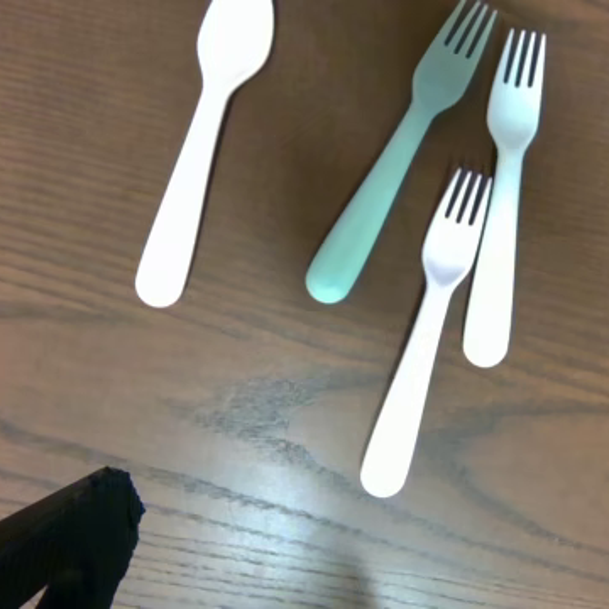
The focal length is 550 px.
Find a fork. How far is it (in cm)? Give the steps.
Position in the image: (449, 251)
Edge pixels: (379, 495), (471, 173)
Apparent size = sqrt((471 - 379)^2 + (495 - 173)^2) = 335 px
True size ≈ 16.3 cm
Depth = focal length * true size / apparent size = 550 * 16.3 / 335 = 26.8 cm
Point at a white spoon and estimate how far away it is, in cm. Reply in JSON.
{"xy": [227, 26], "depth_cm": 25.7}
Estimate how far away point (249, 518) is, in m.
0.265
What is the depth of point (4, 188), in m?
0.256
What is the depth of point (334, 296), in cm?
26.3
